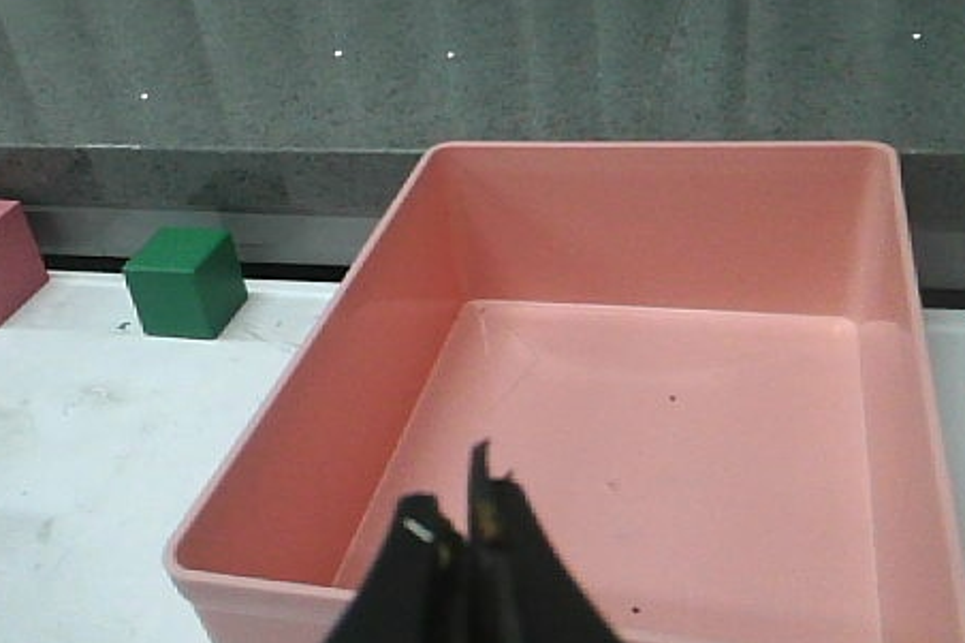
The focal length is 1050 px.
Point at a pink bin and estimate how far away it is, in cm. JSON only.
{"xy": [675, 330], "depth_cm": 57.5}
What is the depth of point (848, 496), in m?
0.46
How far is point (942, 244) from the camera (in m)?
0.56
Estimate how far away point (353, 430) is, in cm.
47.3
